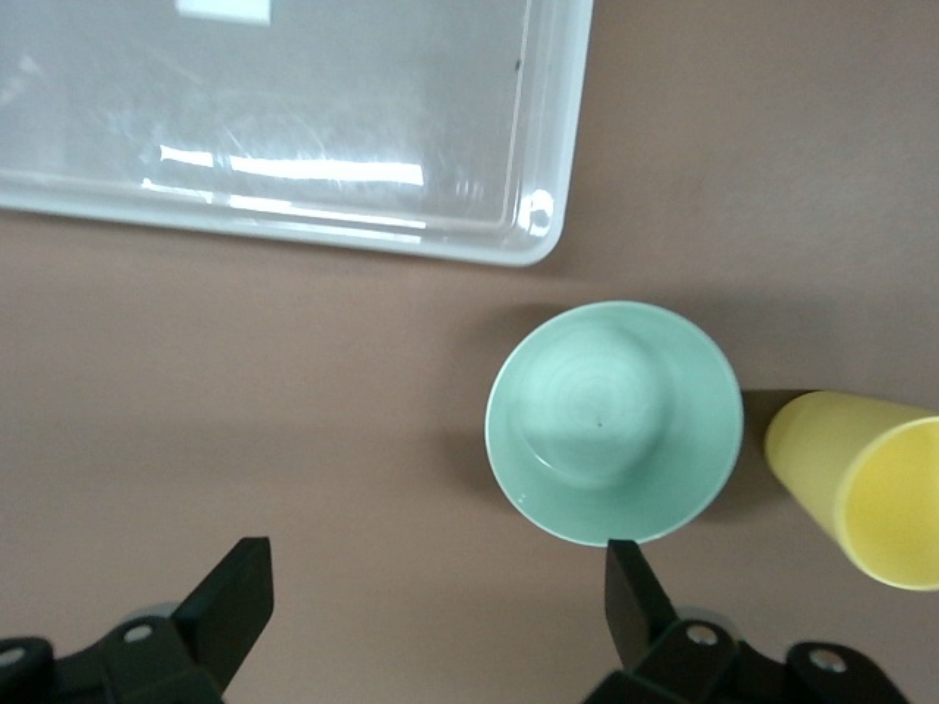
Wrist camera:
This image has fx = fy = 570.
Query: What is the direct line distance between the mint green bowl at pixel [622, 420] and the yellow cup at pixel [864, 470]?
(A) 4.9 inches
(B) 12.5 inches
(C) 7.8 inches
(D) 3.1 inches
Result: (A)
